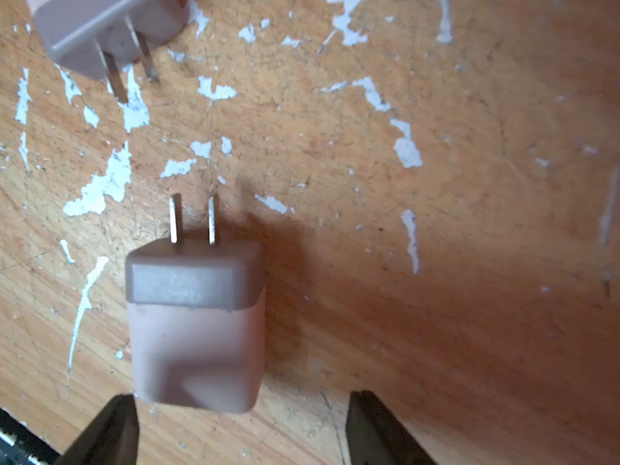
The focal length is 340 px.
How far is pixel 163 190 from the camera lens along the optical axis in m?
0.12

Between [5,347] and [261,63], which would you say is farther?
[5,347]

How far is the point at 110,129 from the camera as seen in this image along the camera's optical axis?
0.12 m

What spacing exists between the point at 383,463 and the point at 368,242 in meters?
0.06

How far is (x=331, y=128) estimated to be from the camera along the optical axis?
0.11 m

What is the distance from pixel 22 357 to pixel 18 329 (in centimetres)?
1.2

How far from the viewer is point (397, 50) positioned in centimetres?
10.9

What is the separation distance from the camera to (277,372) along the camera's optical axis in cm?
12.6

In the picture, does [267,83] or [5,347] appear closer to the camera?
[267,83]

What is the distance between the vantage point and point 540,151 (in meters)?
0.11

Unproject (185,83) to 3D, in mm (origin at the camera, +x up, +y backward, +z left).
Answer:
(49, -113, 44)

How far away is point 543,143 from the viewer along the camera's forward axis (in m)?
0.11

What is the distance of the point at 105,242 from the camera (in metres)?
0.12

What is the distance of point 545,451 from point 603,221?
67mm

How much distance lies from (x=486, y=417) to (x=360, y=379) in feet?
0.13

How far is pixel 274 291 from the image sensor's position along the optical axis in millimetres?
122

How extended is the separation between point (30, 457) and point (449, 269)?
19.6 cm

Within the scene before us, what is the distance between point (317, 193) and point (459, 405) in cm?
7.8

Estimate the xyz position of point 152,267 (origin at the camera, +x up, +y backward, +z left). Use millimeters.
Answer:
(-10, -95, 47)

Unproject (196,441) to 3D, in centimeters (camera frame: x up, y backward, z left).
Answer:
(-7.8, -13.3, 4.6)
